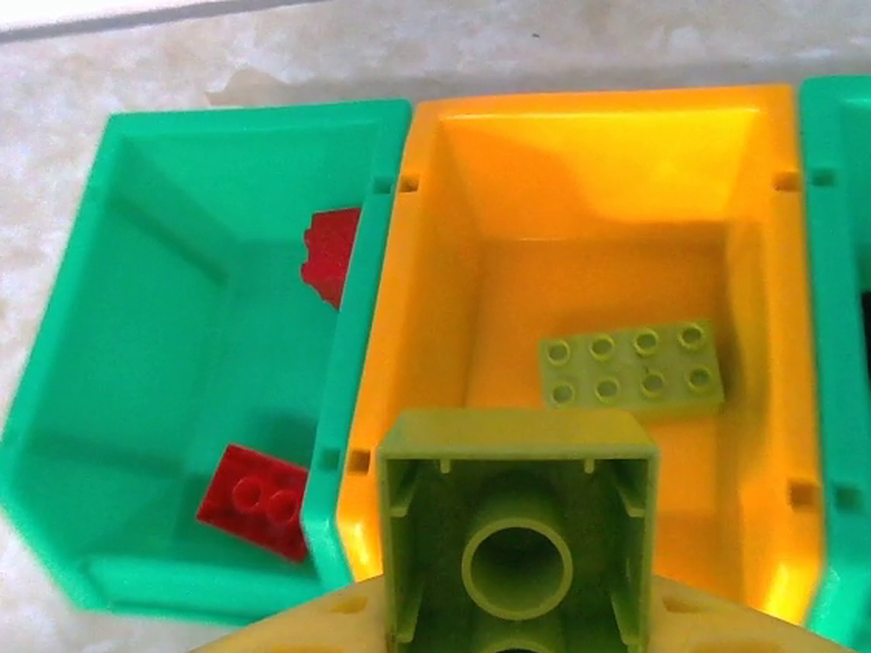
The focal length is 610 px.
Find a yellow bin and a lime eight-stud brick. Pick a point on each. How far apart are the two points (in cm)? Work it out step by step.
Yellow bin: pixel (560, 213), depth ~ 24.2 cm
Lime eight-stud brick: pixel (648, 371), depth ~ 21.9 cm
Gap across the image ~ 6.9 cm
Depth gap = 24.2 - 21.9 = 2.3 cm
Total distance = sqrt(gap across the image**2 + depth gap**2) = sqrt(6.9**2 + 2.3**2) = 7.3 cm
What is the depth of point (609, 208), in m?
0.235
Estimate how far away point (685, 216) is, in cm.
23.5
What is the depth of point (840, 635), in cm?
15.2
